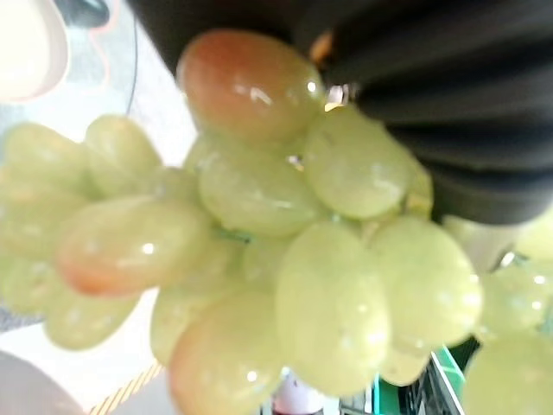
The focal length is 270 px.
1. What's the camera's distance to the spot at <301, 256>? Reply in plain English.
In this image, the depth of the spot at <301, 256> is roughly 8.6 centimeters.
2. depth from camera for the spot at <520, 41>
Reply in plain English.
The distance from the camera to the spot at <520, 41> is 4.5 centimeters.
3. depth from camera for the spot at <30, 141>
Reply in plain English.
The spot at <30, 141> appears at a camera distance of 9.2 centimeters.
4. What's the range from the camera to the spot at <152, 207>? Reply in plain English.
The camera is separated from the spot at <152, 207> by 8.2 centimeters.
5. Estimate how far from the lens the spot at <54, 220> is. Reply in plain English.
Looking through the camera, the spot at <54, 220> is about 8.6 centimeters away.
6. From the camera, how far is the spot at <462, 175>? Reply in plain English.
From where the picture was taken, the spot at <462, 175> is about 6.9 centimeters away.
